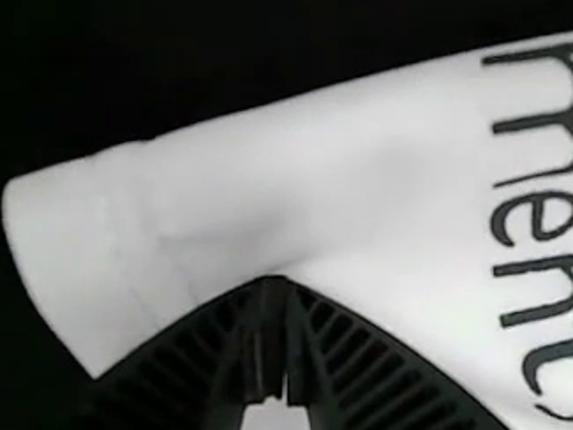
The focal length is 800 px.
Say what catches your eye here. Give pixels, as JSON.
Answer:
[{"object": "white shirt", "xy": [543, 191]}]

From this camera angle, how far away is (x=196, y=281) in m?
0.141

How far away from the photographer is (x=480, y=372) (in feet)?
0.457

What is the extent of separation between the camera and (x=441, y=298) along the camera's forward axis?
0.455 feet

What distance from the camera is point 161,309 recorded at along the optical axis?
142 millimetres

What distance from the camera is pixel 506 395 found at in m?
0.140

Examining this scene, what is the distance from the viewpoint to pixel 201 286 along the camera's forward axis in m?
0.141
